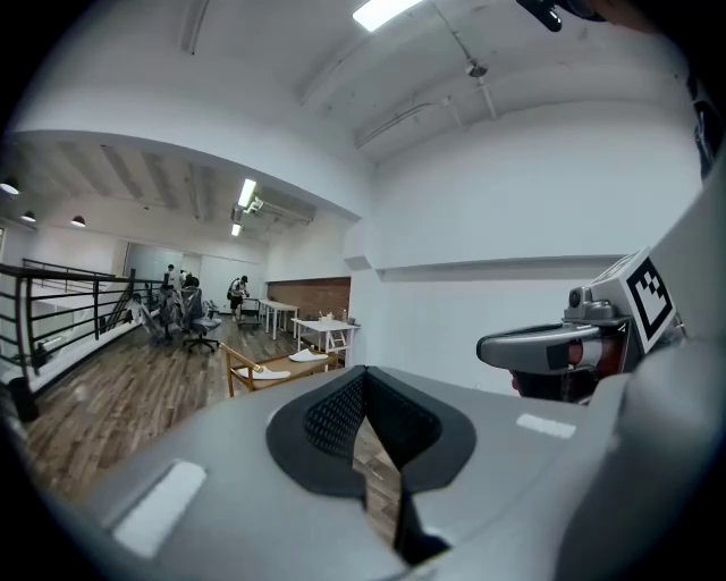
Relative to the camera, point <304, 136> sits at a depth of 1.46 meters.
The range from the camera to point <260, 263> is 5.46 meters.
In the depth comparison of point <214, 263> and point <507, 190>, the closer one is point <507, 190>.
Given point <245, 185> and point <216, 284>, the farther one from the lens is point <216, 284>.
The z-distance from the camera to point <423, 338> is 1.70 meters.
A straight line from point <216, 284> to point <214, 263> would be 0.67 meters long.
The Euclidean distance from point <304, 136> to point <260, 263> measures 5.10 meters.
